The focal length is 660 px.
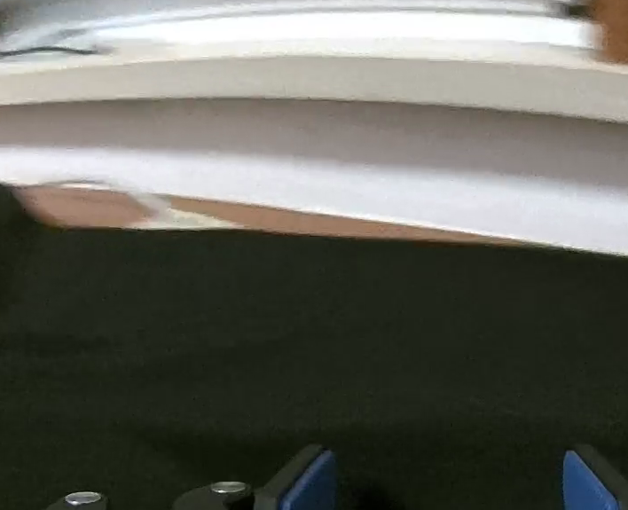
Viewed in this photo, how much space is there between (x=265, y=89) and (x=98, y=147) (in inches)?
8.79

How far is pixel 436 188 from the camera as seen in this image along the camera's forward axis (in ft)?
1.34

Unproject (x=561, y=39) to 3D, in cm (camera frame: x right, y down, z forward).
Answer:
(16.4, -15.2, 41.8)

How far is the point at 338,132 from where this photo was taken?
17.15 inches

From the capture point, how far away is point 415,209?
0.42 meters

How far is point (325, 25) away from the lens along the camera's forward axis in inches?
19.98

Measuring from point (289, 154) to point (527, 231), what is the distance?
0.569 ft

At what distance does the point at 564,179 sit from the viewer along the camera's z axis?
0.36 m

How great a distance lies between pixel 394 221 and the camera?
0.43 metres

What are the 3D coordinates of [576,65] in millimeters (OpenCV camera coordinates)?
(132, -101, 316)

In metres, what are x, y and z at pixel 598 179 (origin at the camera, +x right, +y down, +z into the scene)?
(0.161, -0.045, 0.353)

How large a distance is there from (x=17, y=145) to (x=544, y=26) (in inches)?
19.80

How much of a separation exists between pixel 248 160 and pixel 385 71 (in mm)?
150

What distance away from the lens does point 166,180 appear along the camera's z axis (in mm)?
530

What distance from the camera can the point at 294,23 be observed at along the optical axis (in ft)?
1.71

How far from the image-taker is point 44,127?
1.939 ft
